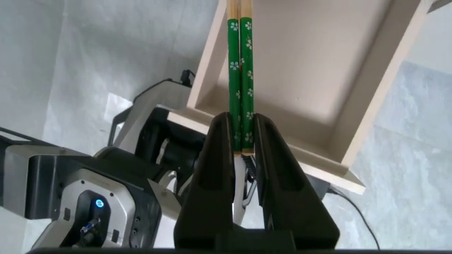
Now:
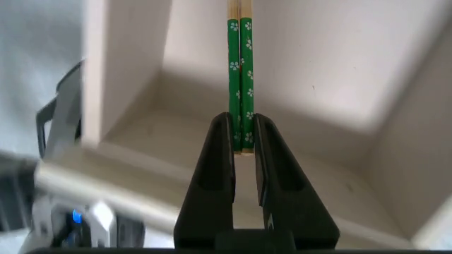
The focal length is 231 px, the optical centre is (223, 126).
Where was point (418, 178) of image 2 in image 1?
[348, 135]
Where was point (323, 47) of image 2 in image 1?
[305, 77]
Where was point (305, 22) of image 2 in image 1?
[296, 64]
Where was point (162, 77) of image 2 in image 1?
[218, 89]
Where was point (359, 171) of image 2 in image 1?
[327, 147]
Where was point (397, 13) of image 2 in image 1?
[340, 63]
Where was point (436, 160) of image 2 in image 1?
[353, 125]
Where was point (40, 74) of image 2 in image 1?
[110, 94]
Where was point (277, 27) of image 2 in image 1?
[281, 66]
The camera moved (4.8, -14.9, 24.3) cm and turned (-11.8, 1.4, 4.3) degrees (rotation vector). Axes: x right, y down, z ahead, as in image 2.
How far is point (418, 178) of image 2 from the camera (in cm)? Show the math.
Same point in image 1: (348, 135)
Lens distortion: small
Corrected for the turn = (348, 135) rotated by (11.8, -1.4, -4.3) degrees = (341, 78)
Shift in y = 78 − 178 = -100 px
Pixels from centre = 78 − 126 = -48 px
Depth = (focal length × move down − pixels from centre × move ahead) / shift = (231 × (-14.9) − (-48) × 24.3) / (-100) = (-3441.9 − (-1166.4)) / (-100) = -2275.5 / (-100) = 22.8 cm
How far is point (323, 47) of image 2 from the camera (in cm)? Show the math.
Same point in image 1: (305, 77)
Lens distortion: small
Corrected for the turn = (305, 77) rotated by (11.8, -1.4, -4.3) degrees = (298, 19)
Shift in y = 19 − 47 = -28 px
Pixels from centre = 19 − 126 = -107 px
Depth = (focal length × move down − pixels from centre × move ahead) / shift = (231 × (-14.9) − (-107) × 24.3) / (-28) = (-3441.9 − (-2600.1)) / (-28) = -841.8 / (-28) = 30.1 cm
